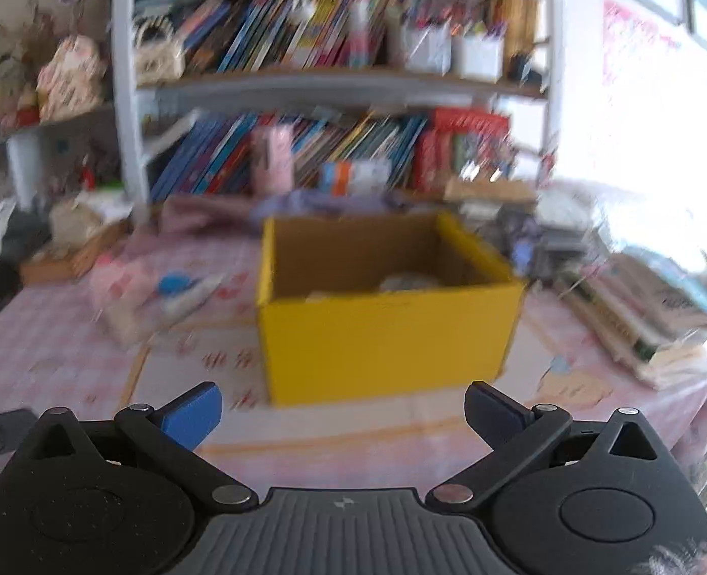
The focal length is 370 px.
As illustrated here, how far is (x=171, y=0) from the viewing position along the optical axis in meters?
0.546

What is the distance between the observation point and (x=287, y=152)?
738mm

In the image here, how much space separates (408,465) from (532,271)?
0.409 meters

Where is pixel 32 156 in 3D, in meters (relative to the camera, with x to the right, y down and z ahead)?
(-0.903, -0.378, 0.728)

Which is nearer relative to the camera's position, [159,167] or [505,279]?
[505,279]

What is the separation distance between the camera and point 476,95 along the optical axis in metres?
0.961

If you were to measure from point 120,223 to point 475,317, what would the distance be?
77.0cm

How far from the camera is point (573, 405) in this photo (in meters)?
0.346

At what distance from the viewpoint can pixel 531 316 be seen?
1.632ft

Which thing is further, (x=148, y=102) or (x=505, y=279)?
(x=148, y=102)

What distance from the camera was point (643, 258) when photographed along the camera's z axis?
0.455 m

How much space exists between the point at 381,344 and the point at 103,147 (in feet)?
3.287

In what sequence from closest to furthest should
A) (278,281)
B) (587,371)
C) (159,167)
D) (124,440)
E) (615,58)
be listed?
(124,440) → (587,371) → (278,281) → (159,167) → (615,58)

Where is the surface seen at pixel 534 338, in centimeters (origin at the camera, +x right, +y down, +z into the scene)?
(23.7, 6.6, 45.3)

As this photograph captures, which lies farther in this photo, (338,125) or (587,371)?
(338,125)

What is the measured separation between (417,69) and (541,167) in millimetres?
381

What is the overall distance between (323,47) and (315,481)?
80.4 cm

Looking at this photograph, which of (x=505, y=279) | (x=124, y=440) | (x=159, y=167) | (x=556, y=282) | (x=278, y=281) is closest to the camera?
(x=124, y=440)

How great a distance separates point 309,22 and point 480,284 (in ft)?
2.199

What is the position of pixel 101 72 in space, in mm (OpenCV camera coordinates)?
(-553, -483, 597)

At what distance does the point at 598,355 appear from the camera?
418 millimetres

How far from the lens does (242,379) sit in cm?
37.9

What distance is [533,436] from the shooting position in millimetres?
72
